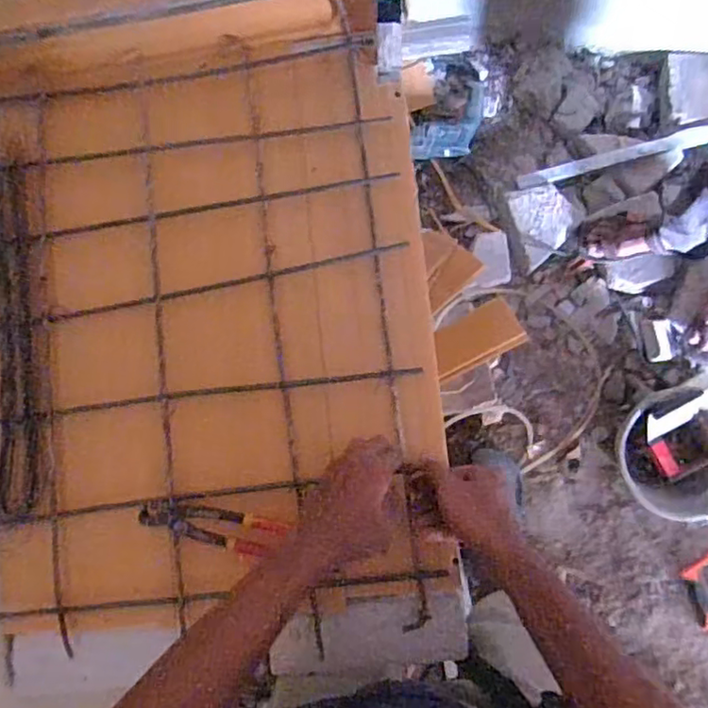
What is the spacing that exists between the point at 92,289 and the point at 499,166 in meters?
1.12

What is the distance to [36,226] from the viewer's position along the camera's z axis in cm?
74.2

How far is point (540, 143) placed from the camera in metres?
1.54

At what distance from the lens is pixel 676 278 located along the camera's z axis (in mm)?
1392

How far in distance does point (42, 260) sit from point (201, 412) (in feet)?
0.89

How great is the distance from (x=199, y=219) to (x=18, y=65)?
0.927 feet

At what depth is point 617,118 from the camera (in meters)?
1.50

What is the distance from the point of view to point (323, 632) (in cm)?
67.2

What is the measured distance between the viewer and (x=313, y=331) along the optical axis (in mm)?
706

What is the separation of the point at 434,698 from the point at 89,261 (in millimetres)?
590

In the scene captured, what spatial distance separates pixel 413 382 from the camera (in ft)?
2.23

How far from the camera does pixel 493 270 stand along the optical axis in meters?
1.44

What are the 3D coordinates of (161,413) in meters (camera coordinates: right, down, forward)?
(-0.220, 0.069, 0.698)

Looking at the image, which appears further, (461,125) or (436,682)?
(461,125)

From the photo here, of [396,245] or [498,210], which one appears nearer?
[396,245]

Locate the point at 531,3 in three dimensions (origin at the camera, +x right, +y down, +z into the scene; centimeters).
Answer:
(42.6, -84.7, 151.1)

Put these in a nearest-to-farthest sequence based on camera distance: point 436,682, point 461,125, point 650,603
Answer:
point 436,682 < point 650,603 < point 461,125

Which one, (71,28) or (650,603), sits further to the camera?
(650,603)

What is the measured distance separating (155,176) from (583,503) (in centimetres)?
112.4

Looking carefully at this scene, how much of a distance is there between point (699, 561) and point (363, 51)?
1.23 meters

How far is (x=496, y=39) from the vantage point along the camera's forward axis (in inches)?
61.38

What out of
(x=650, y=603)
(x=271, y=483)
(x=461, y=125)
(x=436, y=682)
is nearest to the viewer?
(x=436, y=682)

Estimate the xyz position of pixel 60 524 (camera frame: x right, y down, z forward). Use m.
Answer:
(-0.334, 0.194, 0.691)
